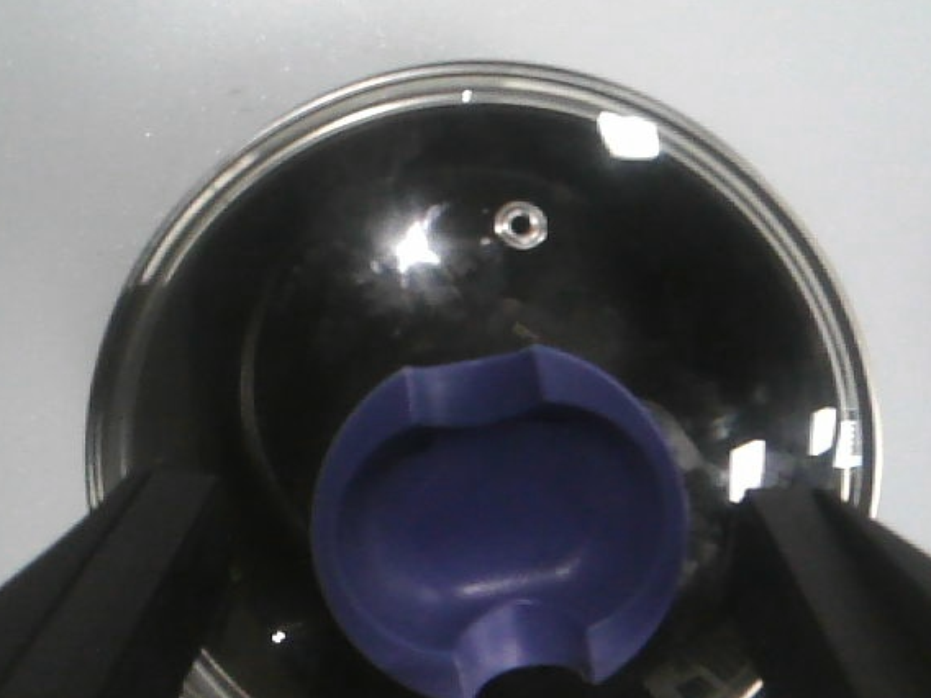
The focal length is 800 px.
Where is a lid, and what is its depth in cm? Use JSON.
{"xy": [438, 215], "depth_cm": 18.6}
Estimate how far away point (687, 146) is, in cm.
17.0
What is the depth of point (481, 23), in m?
0.250
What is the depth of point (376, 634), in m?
0.125
